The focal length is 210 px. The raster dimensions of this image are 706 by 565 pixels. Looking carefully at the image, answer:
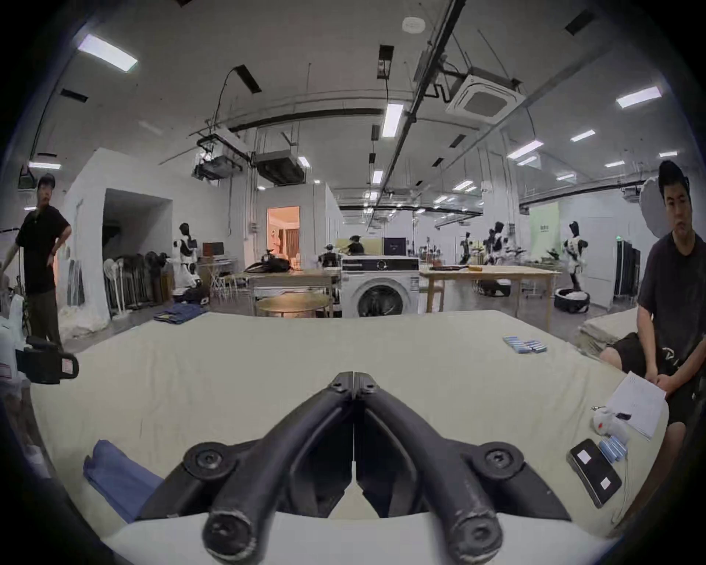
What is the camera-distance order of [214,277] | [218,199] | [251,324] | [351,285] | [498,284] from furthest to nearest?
[218,199]
[214,277]
[498,284]
[351,285]
[251,324]

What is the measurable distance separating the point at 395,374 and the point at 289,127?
7700 millimetres

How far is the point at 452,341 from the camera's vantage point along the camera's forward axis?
0.696m

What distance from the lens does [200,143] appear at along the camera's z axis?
11.006 feet

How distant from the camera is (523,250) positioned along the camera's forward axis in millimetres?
3389

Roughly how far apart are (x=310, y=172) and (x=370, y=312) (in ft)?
27.665

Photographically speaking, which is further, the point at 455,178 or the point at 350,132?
the point at 455,178

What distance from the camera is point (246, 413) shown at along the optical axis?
0.346m

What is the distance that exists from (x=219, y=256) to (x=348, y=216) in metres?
5.222

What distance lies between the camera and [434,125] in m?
5.367

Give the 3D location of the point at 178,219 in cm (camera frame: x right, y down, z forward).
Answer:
(-421.3, -153.4, 373.0)

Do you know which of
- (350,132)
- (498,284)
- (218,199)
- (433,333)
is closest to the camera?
(433,333)

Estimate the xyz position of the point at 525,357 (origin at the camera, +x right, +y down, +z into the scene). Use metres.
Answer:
(0.566, 0.246, 0.504)

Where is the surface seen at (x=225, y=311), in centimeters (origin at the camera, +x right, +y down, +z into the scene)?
(-210.3, 46.9, 304.0)

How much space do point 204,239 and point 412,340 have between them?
19.713ft

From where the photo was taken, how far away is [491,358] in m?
0.540

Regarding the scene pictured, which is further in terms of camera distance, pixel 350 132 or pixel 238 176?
pixel 350 132

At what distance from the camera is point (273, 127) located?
5.295 m

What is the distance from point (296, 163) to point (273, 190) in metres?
1.342

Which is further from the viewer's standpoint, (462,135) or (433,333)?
(462,135)

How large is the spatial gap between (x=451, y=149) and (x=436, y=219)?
10.464 feet

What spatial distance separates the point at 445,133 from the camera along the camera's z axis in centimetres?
575.4

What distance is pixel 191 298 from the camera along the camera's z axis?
9.694 feet
